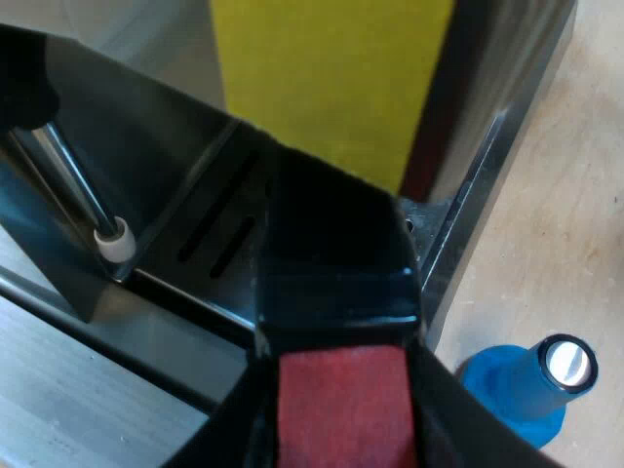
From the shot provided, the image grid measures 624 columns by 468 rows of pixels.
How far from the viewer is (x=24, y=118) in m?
0.137

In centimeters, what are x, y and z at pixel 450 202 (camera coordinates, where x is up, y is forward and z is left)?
(2.2, 28.0, -6.2)

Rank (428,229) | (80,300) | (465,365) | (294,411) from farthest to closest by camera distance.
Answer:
(465,365), (428,229), (80,300), (294,411)

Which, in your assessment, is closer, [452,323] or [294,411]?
[294,411]

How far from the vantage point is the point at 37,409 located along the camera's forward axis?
8.96 inches

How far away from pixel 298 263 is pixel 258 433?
0.087 feet

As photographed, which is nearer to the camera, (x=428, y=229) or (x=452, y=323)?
(x=428, y=229)

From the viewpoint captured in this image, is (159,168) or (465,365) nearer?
(159,168)

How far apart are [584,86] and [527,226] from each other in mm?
124

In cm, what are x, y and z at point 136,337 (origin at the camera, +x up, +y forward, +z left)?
(-3.6, 24.2, 7.5)

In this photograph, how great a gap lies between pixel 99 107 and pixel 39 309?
0.101 m

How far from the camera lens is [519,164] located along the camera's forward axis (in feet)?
1.194

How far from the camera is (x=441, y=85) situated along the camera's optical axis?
0.051 metres

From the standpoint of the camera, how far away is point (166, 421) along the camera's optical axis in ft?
0.751

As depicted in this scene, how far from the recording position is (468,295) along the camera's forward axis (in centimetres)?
32.0

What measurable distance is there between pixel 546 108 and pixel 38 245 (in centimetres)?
31.8

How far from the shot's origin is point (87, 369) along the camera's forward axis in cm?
23.6

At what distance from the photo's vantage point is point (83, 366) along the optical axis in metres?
0.237

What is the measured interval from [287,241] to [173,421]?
6.24 inches

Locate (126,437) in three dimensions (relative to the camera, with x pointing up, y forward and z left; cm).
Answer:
(-7.1, 22.5, 7.3)

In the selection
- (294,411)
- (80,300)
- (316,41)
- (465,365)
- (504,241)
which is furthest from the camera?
(504,241)

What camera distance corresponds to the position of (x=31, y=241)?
0.195m

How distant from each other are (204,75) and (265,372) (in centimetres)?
5.2
